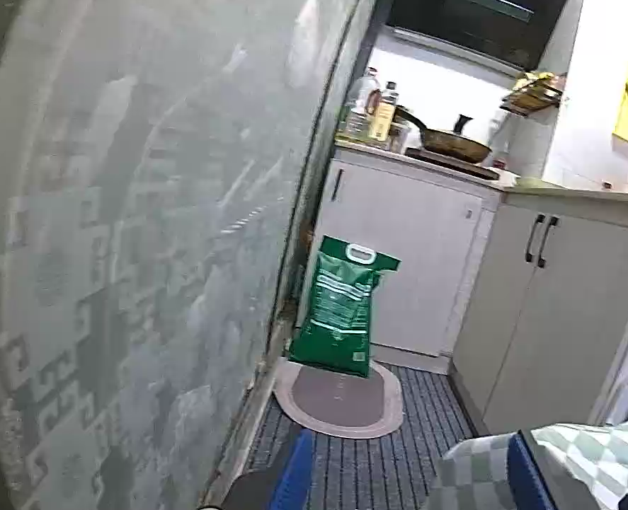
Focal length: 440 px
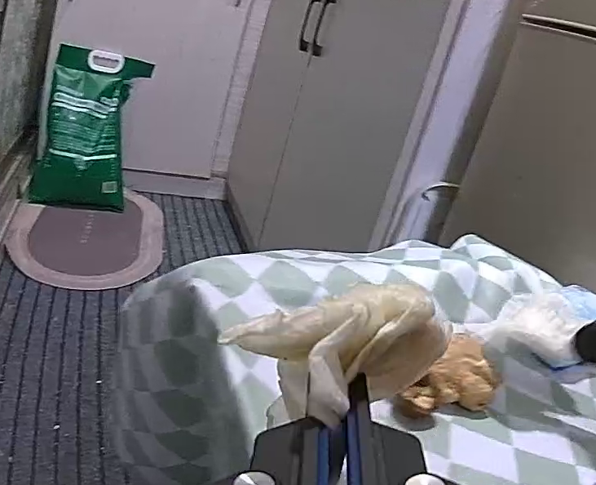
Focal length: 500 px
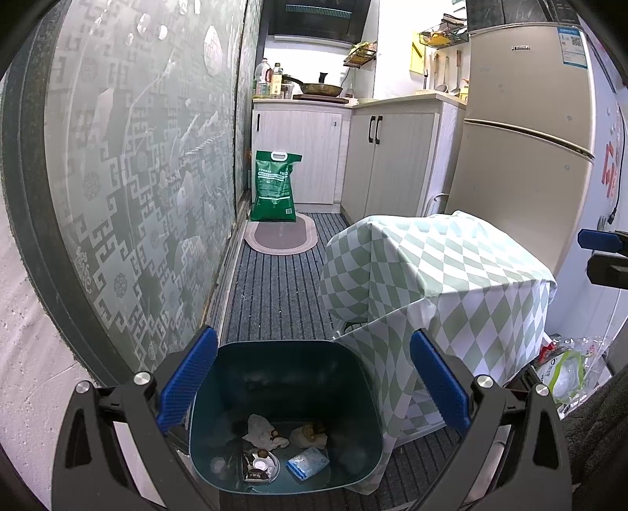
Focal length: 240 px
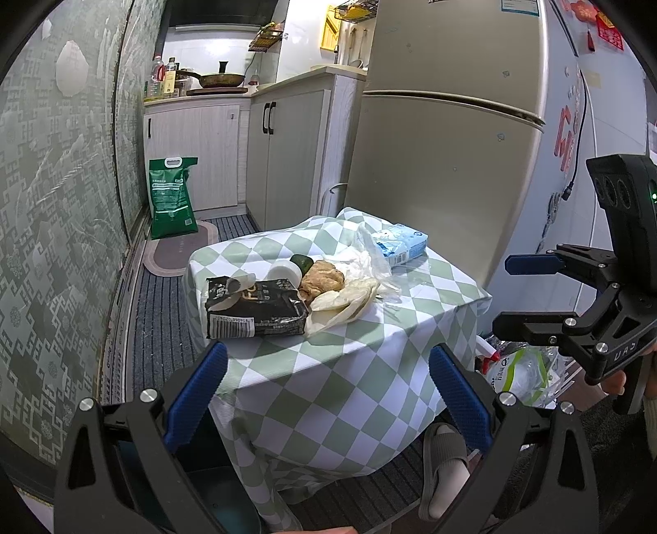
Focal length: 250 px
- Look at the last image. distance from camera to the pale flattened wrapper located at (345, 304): 18 cm
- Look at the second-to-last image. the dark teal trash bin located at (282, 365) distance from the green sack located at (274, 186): 115 cm
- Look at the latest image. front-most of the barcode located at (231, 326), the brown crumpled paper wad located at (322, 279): The barcode
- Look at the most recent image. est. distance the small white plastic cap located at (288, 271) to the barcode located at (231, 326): 8 cm
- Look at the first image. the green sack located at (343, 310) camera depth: 138 cm
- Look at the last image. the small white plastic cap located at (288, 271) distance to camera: 22 cm
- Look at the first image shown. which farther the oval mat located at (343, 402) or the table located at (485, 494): The oval mat
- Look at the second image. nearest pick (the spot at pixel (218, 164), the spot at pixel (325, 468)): The spot at pixel (325, 468)
